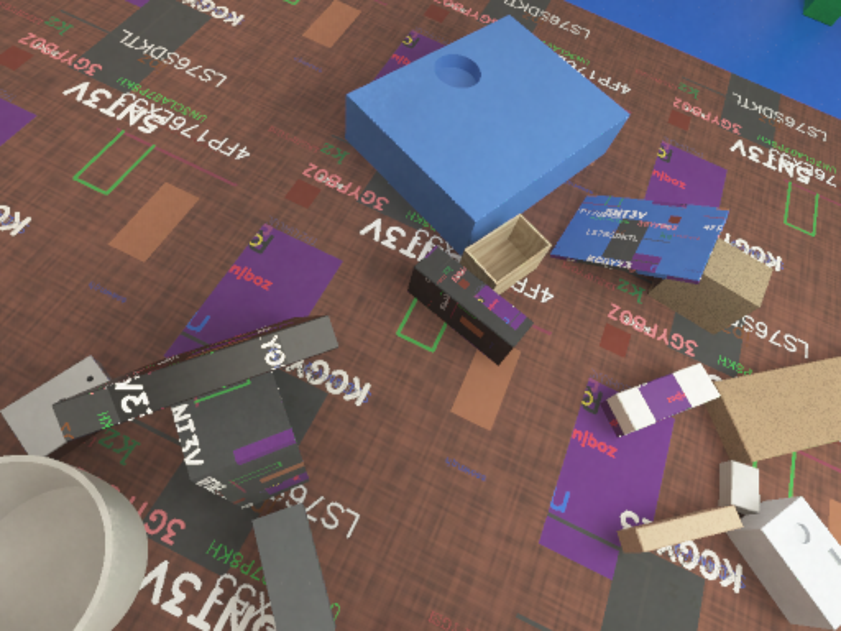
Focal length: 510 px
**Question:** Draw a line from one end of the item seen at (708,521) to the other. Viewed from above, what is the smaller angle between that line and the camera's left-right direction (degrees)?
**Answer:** around 12 deg

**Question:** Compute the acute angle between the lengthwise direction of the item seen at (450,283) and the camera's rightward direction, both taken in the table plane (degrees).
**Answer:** around 40 deg

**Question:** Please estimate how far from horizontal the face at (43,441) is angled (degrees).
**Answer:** around 0 deg

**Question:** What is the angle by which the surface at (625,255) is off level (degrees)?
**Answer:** around 32 deg

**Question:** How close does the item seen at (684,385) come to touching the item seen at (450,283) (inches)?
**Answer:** around 3.2 inches

